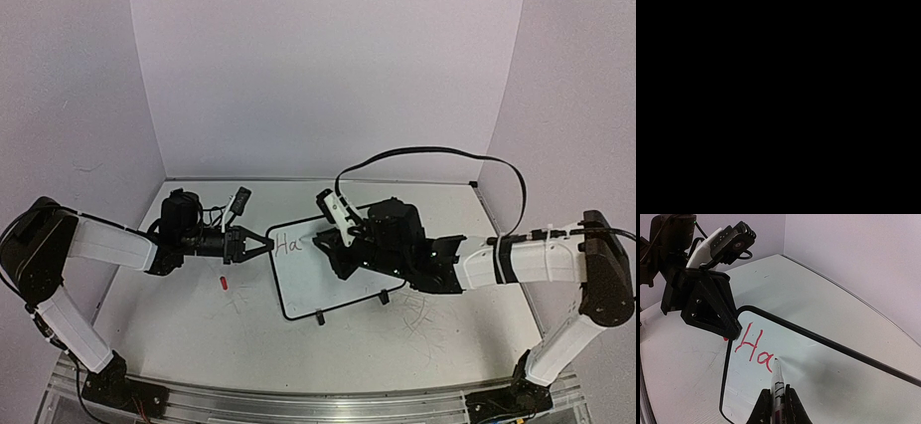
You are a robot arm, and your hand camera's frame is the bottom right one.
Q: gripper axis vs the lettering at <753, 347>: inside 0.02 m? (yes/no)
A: No.
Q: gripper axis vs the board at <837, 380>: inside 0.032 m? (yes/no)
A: No.
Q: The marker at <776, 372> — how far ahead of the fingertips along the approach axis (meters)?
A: ~0.028 m.
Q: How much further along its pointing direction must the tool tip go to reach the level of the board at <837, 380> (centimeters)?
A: ~2.8 cm.
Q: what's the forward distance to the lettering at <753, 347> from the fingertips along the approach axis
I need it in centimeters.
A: ~7.2 cm.
